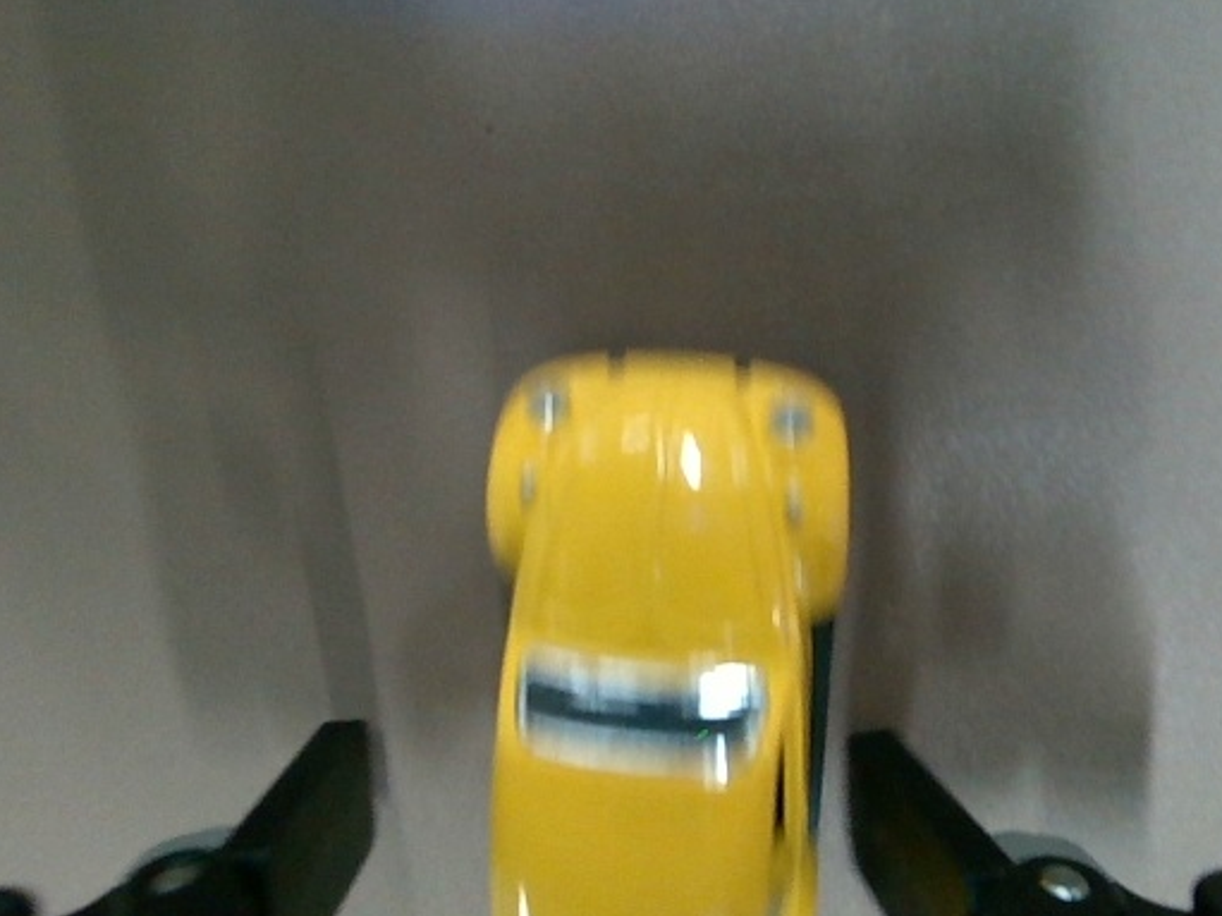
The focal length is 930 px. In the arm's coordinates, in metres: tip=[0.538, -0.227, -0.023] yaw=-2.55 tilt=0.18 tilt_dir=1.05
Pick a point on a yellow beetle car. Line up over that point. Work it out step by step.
Yellow beetle car: pixel (666, 486)
Spot straight below the gripper: (619, 737)
Offset right in the picture ≈ 0.014 m
Offset up in the picture ≈ 0.055 m
Picture right, in the arm's axes = (cos(yaw), sin(yaw)) = (cos(-2.55), sin(-2.55)) = (-0.830, -0.558)
Picture up, in the arm's axes = (-sin(yaw), cos(yaw)) = (0.558, -0.830)
Move = offset right * picture right + offset up * picture up = 0.014 * (-0.830, -0.558) + 0.055 * (0.558, -0.830) = (0.019, -0.053) m
New position = tip + move = (0.538, -0.227) + (0.019, -0.053) = (0.557, -0.280) m
Length of the move = sqrt(0.019^2 + (-0.053)^2) = 0.056 m
Lined up before moving (within 0.02 m)? 0.056 >= 0.02, so no
